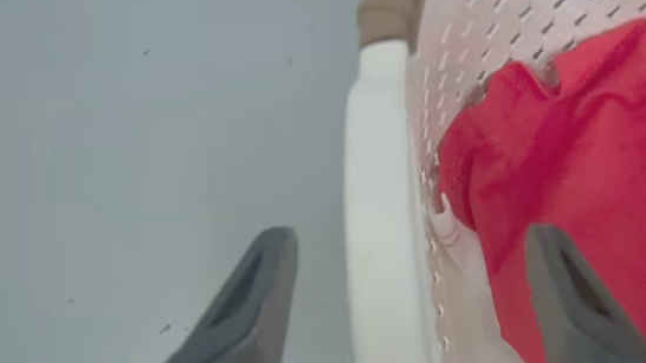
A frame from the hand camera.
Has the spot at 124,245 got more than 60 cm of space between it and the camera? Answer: No
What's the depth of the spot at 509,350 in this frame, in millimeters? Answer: 212 mm
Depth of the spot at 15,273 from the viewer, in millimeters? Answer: 261 mm
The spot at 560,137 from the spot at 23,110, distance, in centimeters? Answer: 22 cm
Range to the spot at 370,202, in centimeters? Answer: 9 cm
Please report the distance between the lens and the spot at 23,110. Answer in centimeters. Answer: 27 cm
